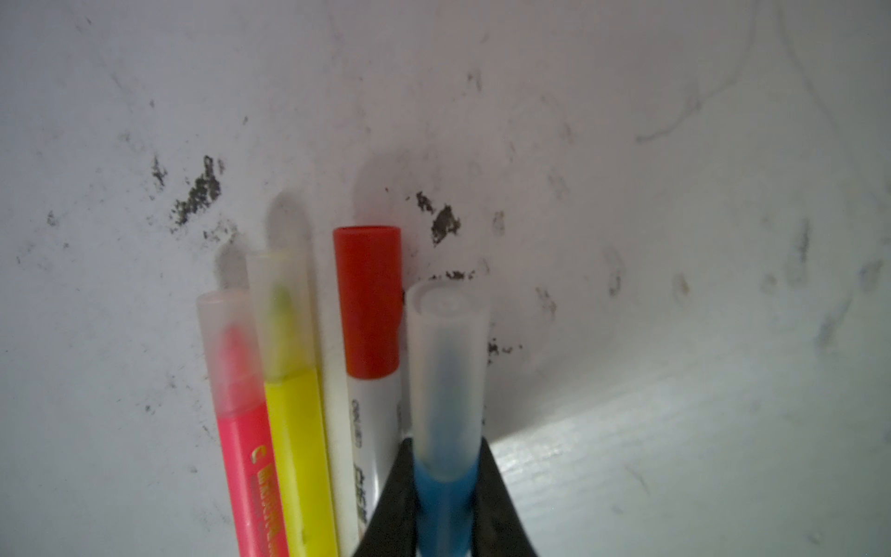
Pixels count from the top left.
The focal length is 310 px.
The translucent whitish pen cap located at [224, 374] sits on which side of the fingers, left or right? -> I'd say left.
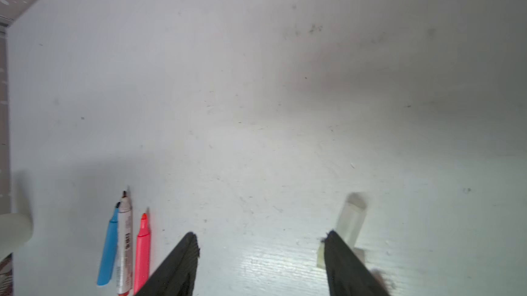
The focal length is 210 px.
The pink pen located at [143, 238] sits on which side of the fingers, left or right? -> I'd say left.
